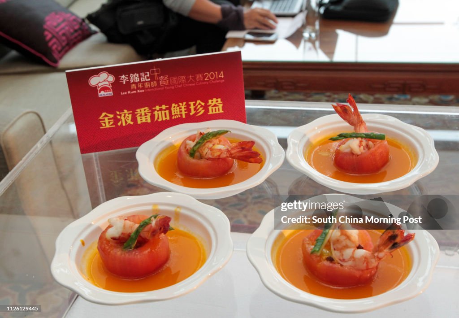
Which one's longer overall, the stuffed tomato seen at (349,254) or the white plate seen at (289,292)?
The white plate
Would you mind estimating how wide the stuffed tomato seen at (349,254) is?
About 2.3 inches
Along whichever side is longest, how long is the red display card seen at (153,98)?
About 8.5 inches
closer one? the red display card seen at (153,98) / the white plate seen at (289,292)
The white plate
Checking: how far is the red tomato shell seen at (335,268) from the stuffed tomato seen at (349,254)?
About 0.7 inches
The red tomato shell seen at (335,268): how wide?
About 2.7 inches
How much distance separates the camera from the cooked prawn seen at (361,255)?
About 27.5 inches
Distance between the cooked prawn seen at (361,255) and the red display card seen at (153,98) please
About 14.5 inches
